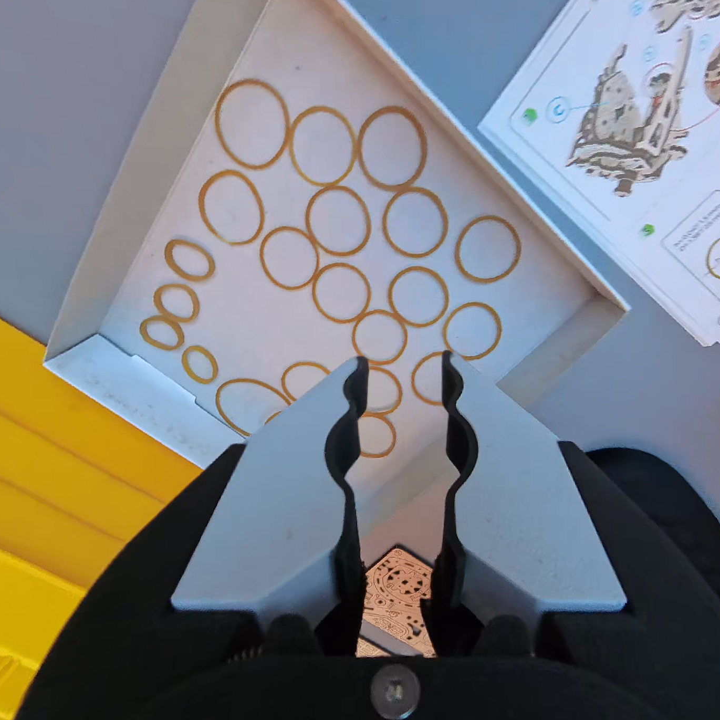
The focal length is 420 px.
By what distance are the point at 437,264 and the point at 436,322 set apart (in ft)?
0.087

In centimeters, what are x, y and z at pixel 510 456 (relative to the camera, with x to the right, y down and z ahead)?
(3.3, 2.1, 8.6)

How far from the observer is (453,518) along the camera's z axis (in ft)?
0.240

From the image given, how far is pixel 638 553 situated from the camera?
0.062m

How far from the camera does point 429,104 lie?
148mm

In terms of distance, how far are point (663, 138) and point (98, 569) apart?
0.264m

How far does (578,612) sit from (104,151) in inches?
9.11

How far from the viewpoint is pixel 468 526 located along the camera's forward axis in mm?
71

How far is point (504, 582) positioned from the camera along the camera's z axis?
0.061 metres

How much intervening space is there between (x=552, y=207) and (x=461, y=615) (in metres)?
0.241

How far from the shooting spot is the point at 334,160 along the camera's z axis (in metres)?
0.181

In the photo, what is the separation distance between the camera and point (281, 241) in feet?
0.652

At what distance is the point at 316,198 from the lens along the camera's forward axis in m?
0.188

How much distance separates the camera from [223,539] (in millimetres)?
74

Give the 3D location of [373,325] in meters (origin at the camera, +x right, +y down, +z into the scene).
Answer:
(0.008, -0.016, 0.206)

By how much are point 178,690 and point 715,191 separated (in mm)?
217

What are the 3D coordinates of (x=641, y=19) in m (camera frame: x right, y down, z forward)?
(0.095, -0.113, 0.141)

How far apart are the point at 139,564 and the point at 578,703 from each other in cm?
6.7
